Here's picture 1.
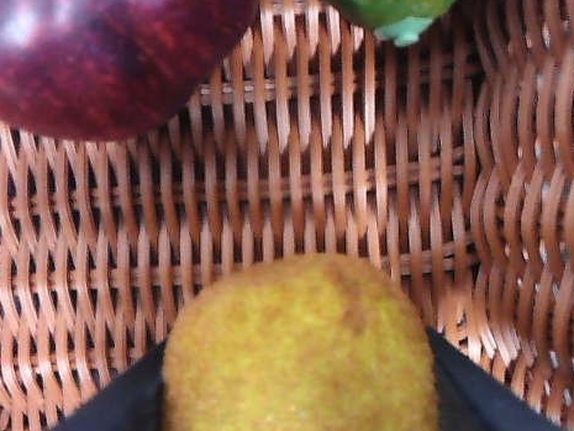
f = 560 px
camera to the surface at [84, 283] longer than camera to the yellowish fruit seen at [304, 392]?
yes
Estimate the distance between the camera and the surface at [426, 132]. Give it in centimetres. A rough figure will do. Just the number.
13
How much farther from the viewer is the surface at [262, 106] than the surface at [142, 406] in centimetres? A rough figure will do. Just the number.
4
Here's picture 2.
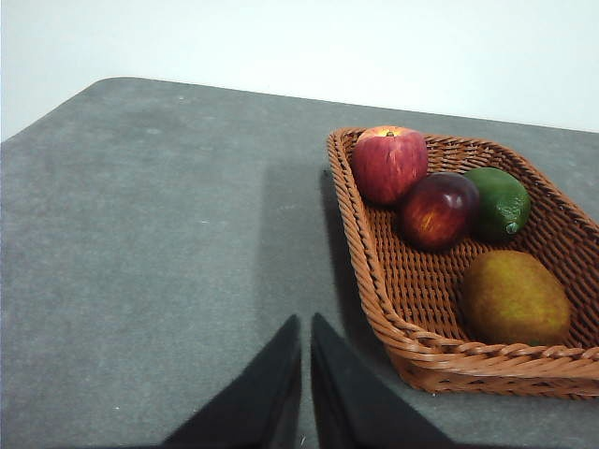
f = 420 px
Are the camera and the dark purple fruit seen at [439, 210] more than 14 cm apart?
yes
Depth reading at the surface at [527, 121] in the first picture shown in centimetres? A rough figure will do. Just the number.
11
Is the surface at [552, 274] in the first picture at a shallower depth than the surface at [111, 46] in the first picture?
no
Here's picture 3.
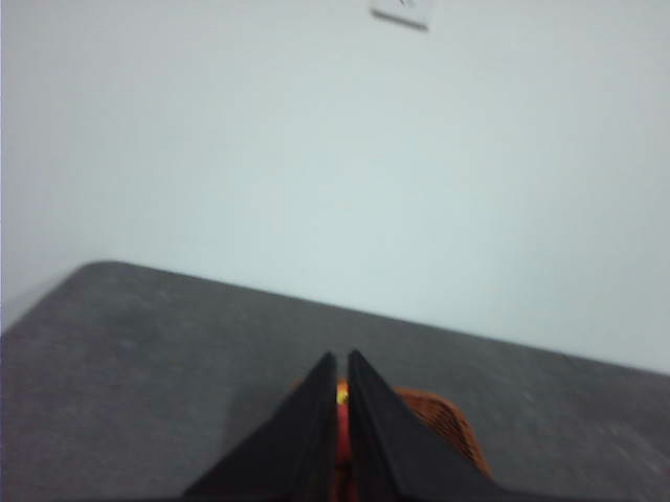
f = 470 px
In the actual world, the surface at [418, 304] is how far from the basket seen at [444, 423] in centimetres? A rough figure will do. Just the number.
32
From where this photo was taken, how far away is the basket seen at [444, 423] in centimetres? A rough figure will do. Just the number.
53
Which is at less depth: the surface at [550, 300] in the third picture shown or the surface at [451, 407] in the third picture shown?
surface at [451, 407] in the third picture shown
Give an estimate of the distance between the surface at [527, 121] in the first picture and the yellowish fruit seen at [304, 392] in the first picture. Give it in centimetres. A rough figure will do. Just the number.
7
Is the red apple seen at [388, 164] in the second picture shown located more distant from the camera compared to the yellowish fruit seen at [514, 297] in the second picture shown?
yes
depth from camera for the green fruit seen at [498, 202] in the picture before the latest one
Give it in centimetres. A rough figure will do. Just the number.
35
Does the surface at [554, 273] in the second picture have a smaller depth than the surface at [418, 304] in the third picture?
yes
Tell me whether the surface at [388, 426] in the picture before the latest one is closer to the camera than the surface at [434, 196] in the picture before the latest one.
yes
